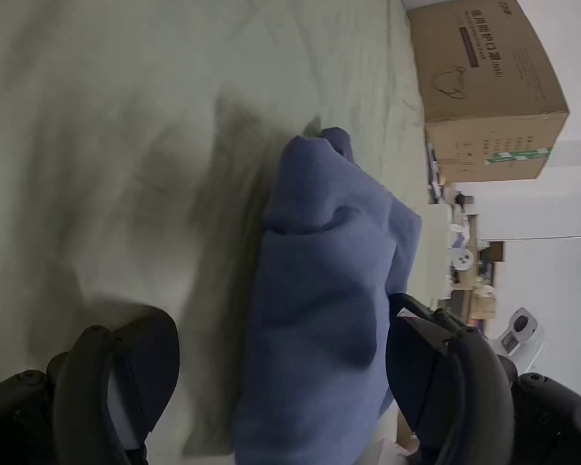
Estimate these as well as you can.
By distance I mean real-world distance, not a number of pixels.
For the log: distance between the spot at pixel (245, 305) and the spot at pixel (242, 357)? Round it.
Around 3 centimetres
For the spot at pixel (119, 314) and the spot at pixel (242, 357), which is farther from the camera?
The spot at pixel (242, 357)
What's nearer the camera in this picture, the spot at pixel (96, 239) or the spot at pixel (487, 141)?
The spot at pixel (96, 239)
